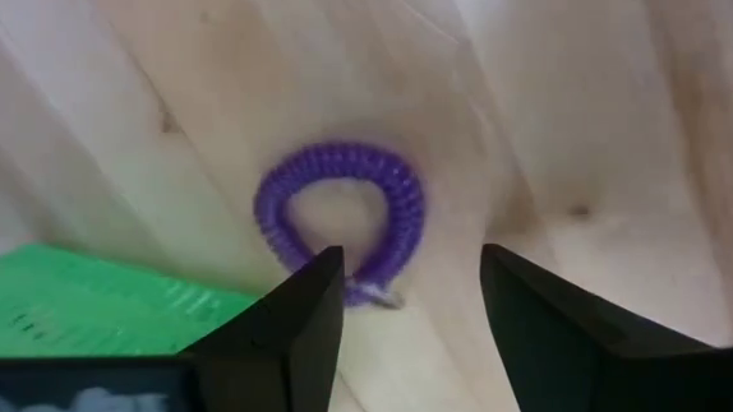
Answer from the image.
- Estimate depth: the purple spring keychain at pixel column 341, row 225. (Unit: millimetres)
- 126 mm
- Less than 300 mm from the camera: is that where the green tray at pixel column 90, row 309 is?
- Yep
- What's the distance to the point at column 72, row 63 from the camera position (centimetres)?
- 13.0 cm
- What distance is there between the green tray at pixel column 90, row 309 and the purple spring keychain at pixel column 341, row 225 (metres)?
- 0.097 m
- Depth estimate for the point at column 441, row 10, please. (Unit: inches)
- 3.4 in
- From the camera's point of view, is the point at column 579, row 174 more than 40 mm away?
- Yep
